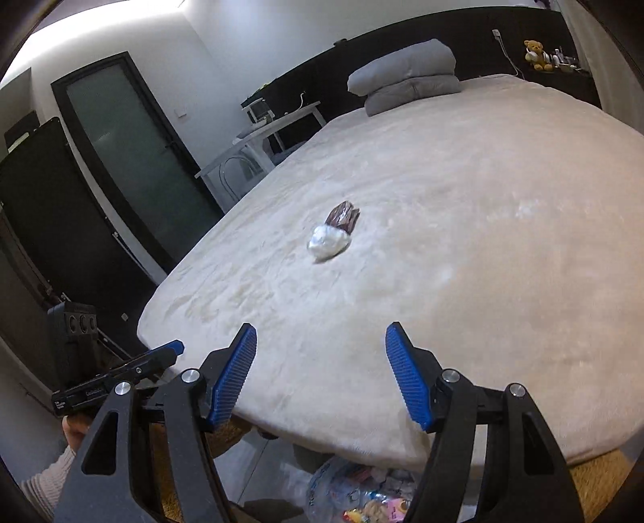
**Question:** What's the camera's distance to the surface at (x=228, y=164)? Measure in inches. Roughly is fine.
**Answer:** 65 in

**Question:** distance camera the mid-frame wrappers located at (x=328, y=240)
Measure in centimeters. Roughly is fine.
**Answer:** 32 cm

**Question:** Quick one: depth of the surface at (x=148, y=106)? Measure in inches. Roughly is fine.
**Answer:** 46 in

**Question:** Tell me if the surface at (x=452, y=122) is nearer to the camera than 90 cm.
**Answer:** yes

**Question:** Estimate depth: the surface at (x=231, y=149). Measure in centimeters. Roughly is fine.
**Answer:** 120 cm

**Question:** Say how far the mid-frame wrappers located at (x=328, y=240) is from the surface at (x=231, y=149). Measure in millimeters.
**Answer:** 1181 mm

